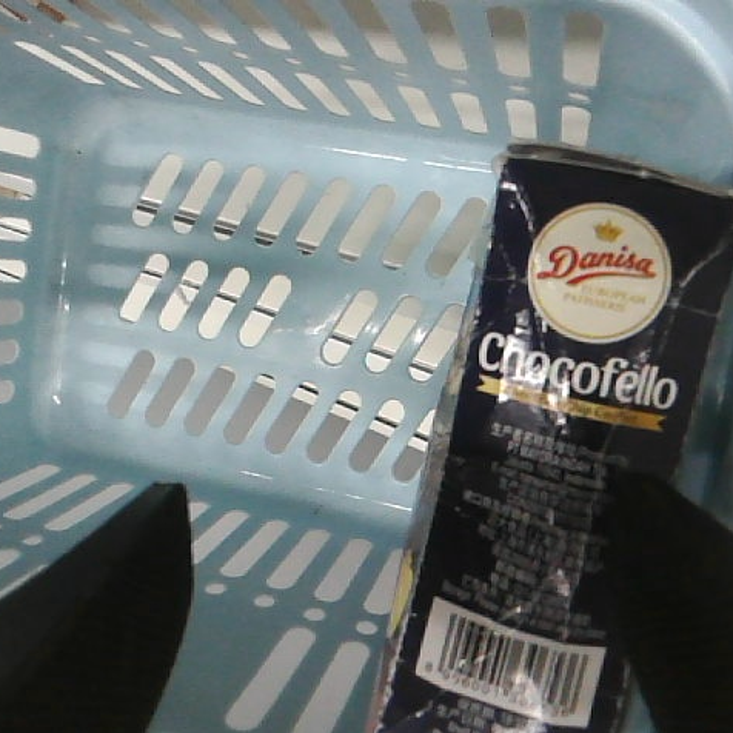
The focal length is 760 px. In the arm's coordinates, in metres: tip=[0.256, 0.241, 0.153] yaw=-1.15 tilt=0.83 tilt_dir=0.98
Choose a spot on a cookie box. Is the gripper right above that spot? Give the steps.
Cookie box: pixel (581, 464)
Going straight down, the gripper lands at: (434, 541)
Gap right in the image ≈ 0.026 m
Gap up in the image ≈ 0.011 m
Image right, in the arm's axes = (cos(yaw), sin(yaw)) = (cos(-1.15), sin(-1.15)) = (0.408, -0.913)
Image up, in the arm's axes = (-sin(yaw), cos(yaw)) = (0.913, 0.408)
Move = gap right × image right + gap up × image up = 0.026 × (0.408, -0.913) + 0.011 × (0.913, 0.408) = (0.021, -0.019) m
Goal = tip + move = (0.256, 0.241) + (0.021, -0.019) = (0.277, 0.222) m
Length of the move = √(0.021² + (-0.019)²) = 0.028 m
Lined up (within 0.02 m)? 0.028 ≥ 0.02, so no
